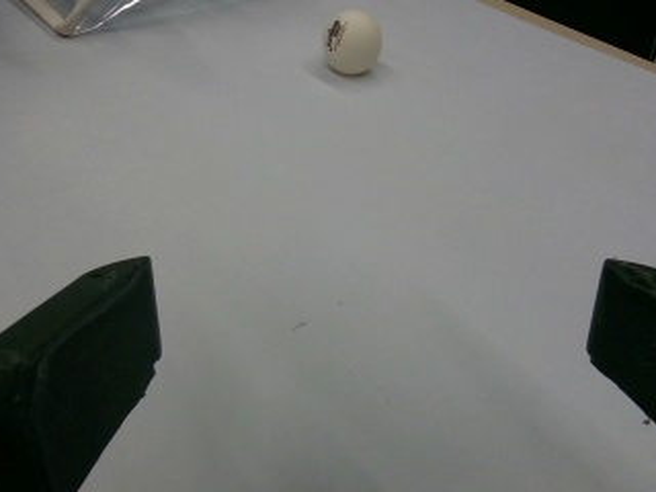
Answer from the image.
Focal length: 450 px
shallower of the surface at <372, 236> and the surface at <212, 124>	the surface at <372, 236>
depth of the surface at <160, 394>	0.146m
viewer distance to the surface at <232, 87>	0.279m
